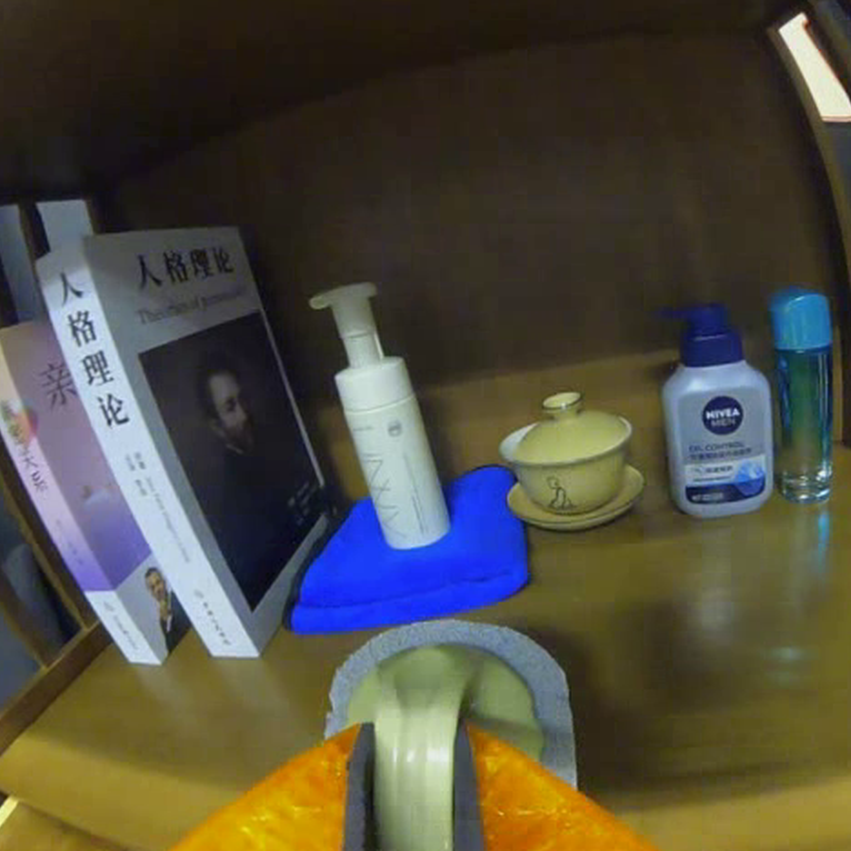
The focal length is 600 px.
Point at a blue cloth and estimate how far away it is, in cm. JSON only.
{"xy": [375, 586], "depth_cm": 31.6}
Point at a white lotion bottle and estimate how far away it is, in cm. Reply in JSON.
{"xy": [375, 382], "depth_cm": 32.6}
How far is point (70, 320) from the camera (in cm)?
23.8
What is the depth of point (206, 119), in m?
0.318
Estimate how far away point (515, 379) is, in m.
0.409
